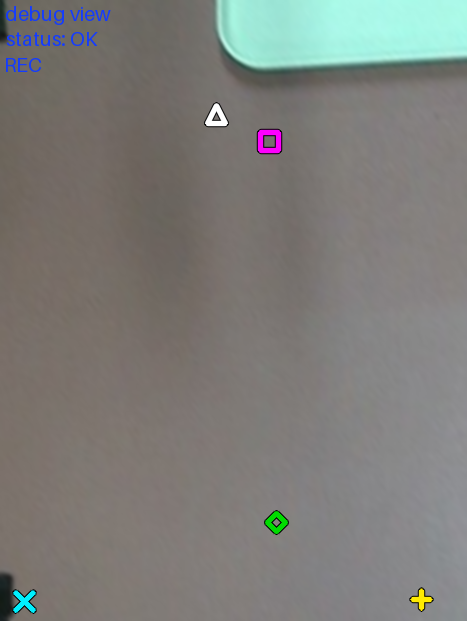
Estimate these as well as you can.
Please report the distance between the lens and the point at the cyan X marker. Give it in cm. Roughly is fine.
approximately 66 cm
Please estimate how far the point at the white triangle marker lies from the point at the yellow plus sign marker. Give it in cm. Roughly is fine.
approximately 37 cm
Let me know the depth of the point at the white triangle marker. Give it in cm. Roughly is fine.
approximately 66 cm
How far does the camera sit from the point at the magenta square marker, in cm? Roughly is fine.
approximately 65 cm
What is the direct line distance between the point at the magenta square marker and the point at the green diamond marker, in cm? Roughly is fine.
approximately 27 cm
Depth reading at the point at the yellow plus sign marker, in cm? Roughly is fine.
approximately 59 cm
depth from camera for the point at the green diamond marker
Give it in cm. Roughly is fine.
approximately 62 cm
